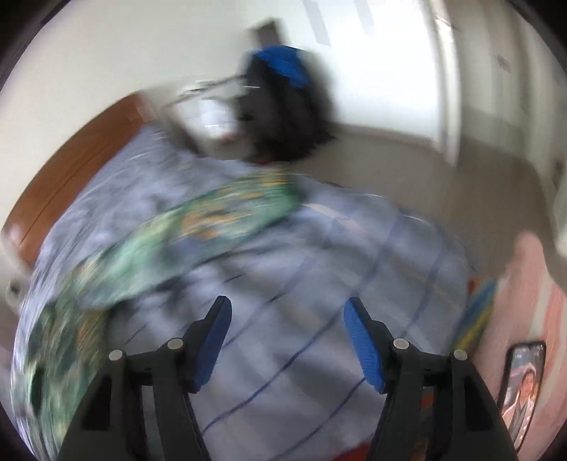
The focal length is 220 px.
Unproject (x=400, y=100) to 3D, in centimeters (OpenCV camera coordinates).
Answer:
(84.0, -104.8, 119.7)

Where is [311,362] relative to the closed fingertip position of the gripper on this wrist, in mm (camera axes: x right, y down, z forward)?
(19, 61, 27)

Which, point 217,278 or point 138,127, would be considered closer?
point 217,278

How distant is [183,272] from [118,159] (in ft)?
5.456

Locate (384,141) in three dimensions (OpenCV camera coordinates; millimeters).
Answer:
(786, -813, 1488)

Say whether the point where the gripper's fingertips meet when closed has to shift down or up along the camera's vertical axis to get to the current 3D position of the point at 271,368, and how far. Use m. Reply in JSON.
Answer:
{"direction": "down", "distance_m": 0.072}

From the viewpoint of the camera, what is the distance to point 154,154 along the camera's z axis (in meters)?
1.186

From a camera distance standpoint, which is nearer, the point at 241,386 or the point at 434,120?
the point at 241,386

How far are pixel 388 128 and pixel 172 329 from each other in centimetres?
184.5

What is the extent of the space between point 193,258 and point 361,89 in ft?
5.742

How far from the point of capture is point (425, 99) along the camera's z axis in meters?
1.045

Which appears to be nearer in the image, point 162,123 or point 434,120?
point 434,120

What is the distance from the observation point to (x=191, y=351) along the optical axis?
6.7cm

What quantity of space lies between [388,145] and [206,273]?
1652 mm

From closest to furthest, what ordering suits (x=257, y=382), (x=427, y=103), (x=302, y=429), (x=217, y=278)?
(x=302, y=429) → (x=257, y=382) → (x=217, y=278) → (x=427, y=103)

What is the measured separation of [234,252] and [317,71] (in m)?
1.880

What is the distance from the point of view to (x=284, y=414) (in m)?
0.133

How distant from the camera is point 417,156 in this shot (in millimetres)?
1236

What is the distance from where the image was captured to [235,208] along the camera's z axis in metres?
0.351

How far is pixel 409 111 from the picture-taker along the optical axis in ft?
3.956

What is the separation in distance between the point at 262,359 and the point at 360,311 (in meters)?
0.120

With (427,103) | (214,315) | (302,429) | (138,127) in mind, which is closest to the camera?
(214,315)

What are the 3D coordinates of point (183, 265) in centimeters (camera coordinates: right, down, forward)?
(-15.9, 3.5, 30.5)

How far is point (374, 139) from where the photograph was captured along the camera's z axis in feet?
5.105

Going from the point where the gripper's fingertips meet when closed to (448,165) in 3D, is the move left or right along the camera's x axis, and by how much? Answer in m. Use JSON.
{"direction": "right", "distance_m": 1.078}

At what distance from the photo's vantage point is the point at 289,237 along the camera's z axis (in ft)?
0.886

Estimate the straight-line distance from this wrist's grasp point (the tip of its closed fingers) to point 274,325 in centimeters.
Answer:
7.5
